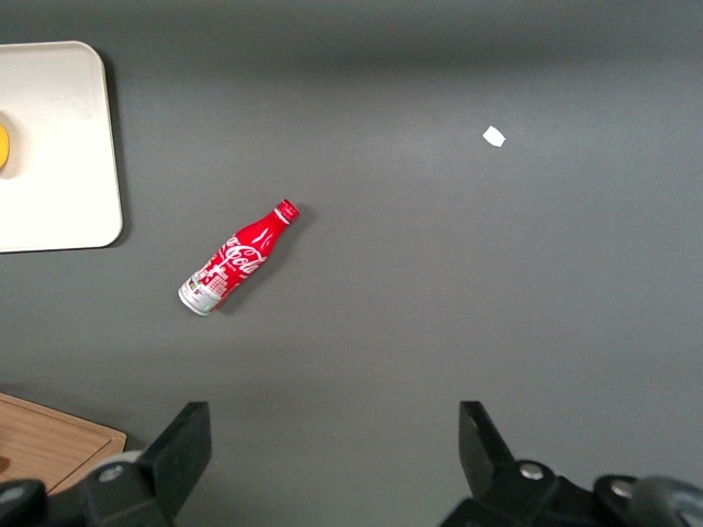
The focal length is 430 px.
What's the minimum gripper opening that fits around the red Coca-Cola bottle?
5.0 cm
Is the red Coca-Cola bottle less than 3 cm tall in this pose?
no
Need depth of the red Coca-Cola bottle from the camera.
52.5 cm
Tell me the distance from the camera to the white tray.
57.8 cm
